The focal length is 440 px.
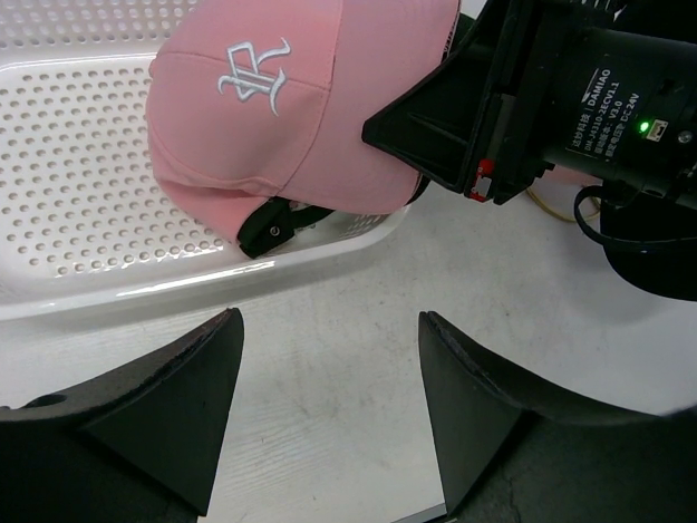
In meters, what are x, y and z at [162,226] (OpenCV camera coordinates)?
(-0.154, -0.029, 0.361)

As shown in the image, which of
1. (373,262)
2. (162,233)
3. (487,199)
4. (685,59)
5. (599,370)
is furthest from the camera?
(599,370)

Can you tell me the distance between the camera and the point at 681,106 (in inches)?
6.16

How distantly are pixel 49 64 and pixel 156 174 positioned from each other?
0.143m

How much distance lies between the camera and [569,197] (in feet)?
1.624

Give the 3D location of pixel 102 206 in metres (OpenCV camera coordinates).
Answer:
(-0.199, -0.044, 0.351)

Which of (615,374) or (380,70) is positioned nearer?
(380,70)

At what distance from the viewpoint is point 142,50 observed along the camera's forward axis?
37.7 cm

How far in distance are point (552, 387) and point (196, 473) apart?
83 mm

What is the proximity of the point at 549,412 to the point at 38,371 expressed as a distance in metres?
0.373

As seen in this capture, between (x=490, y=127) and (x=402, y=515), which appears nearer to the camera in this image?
(x=490, y=127)

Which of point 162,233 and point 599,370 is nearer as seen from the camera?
point 162,233

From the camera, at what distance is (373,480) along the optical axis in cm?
38.1

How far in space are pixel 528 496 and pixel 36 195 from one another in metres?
0.395

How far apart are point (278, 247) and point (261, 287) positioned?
38mm

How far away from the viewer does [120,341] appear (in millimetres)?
343

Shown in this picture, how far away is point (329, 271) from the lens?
0.402m

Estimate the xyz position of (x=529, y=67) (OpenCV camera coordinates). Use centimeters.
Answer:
(7.1, -7.6, 17.3)

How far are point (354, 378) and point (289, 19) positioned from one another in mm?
285

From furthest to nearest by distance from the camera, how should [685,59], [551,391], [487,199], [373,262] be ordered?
[373,262]
[487,199]
[685,59]
[551,391]

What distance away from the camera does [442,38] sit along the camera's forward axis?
24.6 cm

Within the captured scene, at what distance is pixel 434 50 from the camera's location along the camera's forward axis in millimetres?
247

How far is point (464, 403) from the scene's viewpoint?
91 millimetres
